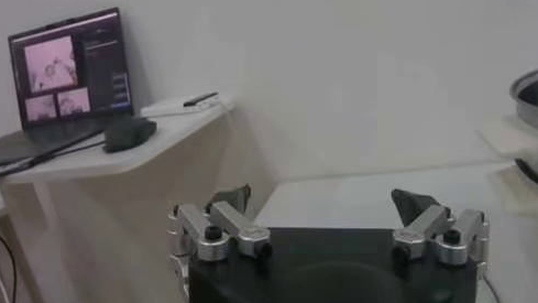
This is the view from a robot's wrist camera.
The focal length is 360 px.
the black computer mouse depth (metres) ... 0.564
